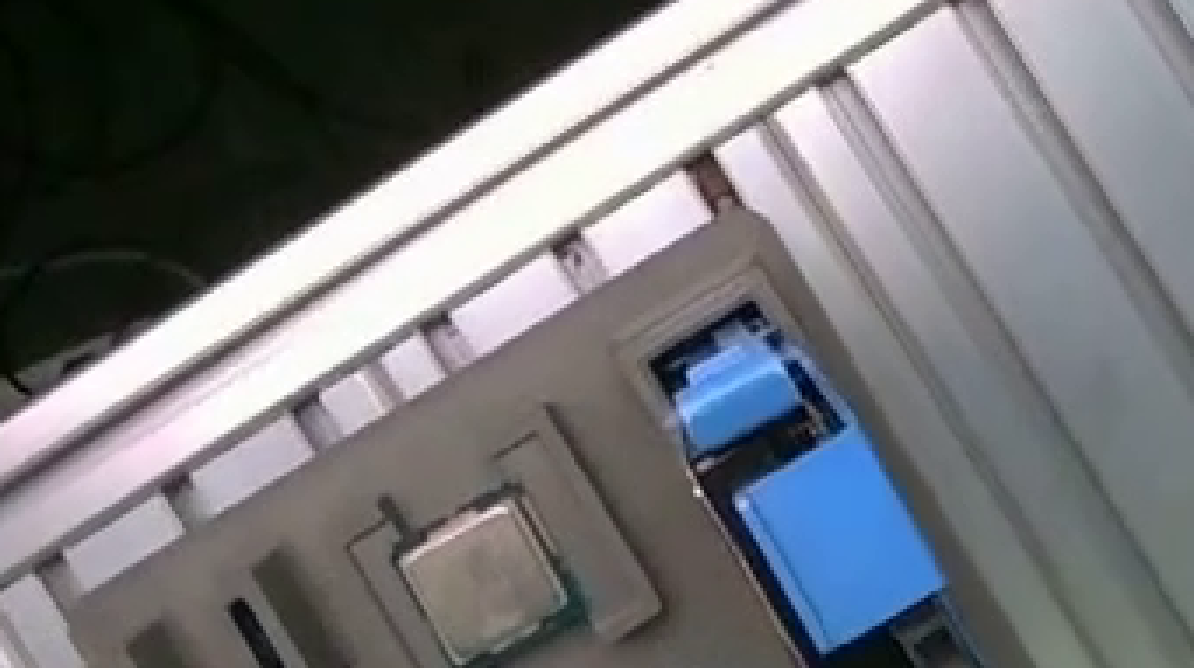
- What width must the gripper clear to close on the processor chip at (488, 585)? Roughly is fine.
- 3 cm
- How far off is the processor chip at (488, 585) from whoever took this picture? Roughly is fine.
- 34 cm
